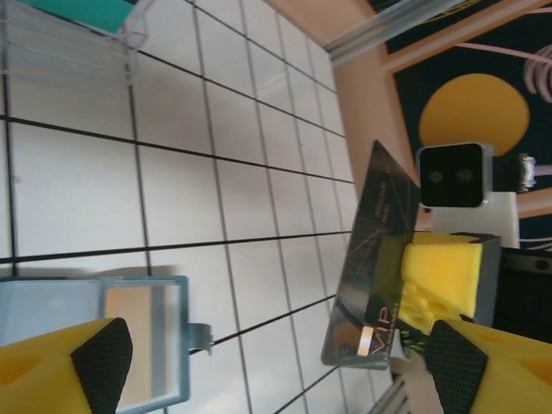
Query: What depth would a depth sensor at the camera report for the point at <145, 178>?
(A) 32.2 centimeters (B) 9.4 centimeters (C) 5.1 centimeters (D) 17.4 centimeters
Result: (A)
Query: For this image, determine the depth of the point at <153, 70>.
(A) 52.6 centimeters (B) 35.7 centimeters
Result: (B)
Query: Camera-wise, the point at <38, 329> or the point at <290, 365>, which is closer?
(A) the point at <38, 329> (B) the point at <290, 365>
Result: (A)
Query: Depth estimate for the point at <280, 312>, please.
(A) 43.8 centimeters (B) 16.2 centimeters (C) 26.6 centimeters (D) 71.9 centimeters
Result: (A)
